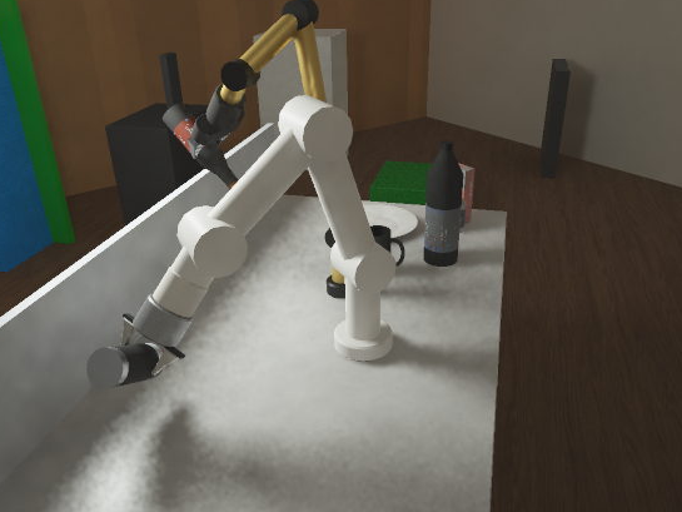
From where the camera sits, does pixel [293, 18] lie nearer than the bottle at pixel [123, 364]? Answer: No
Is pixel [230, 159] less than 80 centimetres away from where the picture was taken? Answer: No
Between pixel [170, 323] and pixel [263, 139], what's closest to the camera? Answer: Pixel [170, 323]
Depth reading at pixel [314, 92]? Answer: 125 centimetres
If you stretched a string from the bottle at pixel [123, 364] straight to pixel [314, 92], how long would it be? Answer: 65 centimetres
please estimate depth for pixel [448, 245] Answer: 154 centimetres
